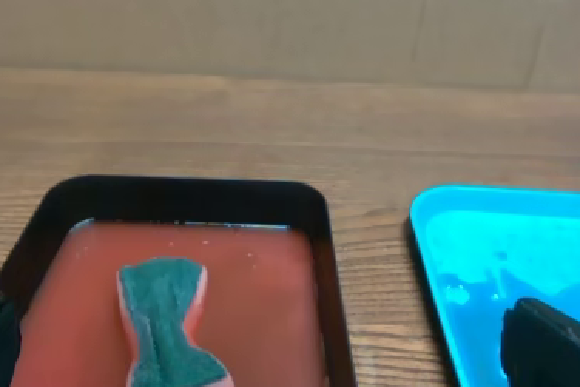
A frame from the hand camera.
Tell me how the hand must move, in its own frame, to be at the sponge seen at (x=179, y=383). 3.8 centimeters left; 12.9 centimeters down; 8.8 centimeters forward
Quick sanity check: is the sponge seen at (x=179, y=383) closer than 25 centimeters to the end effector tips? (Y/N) Y
